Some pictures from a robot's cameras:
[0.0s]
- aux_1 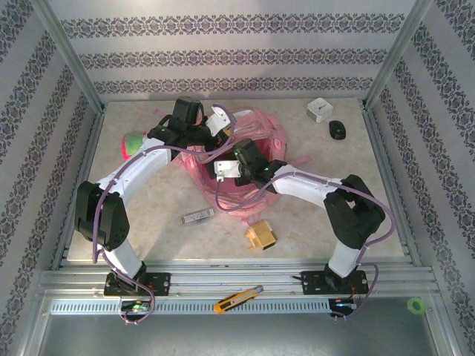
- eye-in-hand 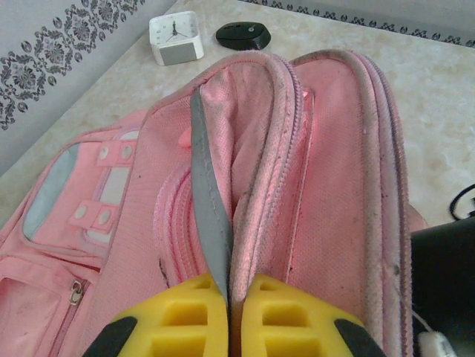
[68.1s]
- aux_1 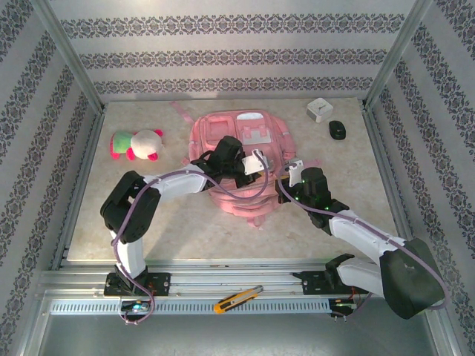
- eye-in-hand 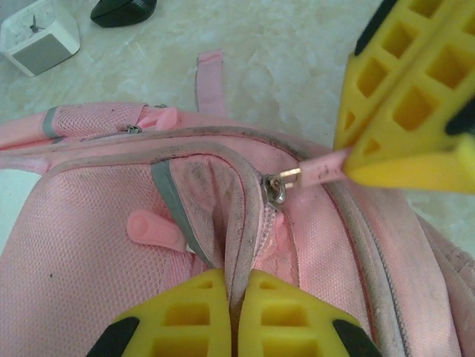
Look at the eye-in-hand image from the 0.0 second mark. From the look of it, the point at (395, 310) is 7 cm from the camera.
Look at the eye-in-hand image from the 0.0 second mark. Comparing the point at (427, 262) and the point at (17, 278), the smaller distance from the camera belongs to the point at (427, 262).
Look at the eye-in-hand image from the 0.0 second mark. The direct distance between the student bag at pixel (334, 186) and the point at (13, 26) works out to 46 cm.
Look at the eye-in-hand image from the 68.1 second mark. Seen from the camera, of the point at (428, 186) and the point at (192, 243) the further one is the point at (192, 243).
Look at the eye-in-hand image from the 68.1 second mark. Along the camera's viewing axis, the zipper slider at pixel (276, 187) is 10 cm out.
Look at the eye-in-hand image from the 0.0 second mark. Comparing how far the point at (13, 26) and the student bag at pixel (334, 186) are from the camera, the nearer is the student bag at pixel (334, 186).
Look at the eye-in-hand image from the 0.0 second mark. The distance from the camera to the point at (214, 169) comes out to 10 cm.
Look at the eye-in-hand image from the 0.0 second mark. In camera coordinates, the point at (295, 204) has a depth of 11 cm.
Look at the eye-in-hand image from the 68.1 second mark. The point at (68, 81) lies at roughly 36 cm from the camera.
